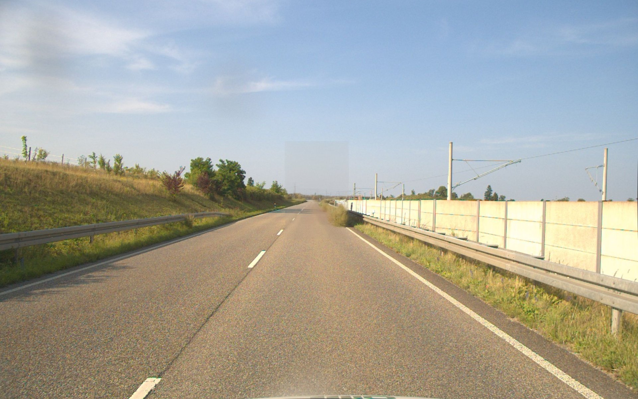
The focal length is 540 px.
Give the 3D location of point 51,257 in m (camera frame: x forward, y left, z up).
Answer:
(12.92, 6.57, -1.41)

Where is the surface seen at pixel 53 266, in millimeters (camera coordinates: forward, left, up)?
(11347, 5714, -1411)

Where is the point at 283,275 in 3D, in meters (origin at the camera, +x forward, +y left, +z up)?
(11.22, 0.86, -1.57)

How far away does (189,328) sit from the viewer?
20.9 feet

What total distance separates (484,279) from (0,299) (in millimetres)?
8091

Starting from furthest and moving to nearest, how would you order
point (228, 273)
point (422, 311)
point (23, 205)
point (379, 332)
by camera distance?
point (23, 205), point (228, 273), point (422, 311), point (379, 332)

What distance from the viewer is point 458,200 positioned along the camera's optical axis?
38.3m

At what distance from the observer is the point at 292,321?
6.94 metres

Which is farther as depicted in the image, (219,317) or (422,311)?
(422,311)

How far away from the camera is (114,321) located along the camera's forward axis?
6842 millimetres

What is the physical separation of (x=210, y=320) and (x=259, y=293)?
81.8 inches

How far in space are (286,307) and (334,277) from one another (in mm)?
3053

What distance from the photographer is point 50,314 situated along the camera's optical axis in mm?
7160

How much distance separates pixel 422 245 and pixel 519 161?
29.4 meters

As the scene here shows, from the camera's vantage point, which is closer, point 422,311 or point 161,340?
point 161,340

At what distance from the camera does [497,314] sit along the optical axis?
24.1ft

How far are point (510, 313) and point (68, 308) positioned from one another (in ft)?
20.4

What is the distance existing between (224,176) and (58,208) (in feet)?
163

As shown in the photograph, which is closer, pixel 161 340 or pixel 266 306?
pixel 161 340

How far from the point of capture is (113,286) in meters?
9.58

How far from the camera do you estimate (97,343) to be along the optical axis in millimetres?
5722

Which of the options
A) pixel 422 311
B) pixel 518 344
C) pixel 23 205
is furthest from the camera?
pixel 23 205

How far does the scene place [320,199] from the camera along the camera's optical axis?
30.5 meters
